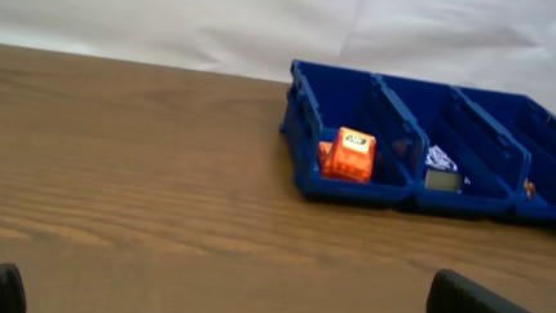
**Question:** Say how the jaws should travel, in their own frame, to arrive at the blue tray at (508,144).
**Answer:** right: 257 mm; down: 106 mm; forward: 296 mm

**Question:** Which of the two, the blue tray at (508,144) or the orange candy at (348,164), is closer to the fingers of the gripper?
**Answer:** orange candy

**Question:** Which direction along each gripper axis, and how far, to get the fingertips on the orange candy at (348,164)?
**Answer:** right: 103 mm; down: 119 mm; forward: 270 mm

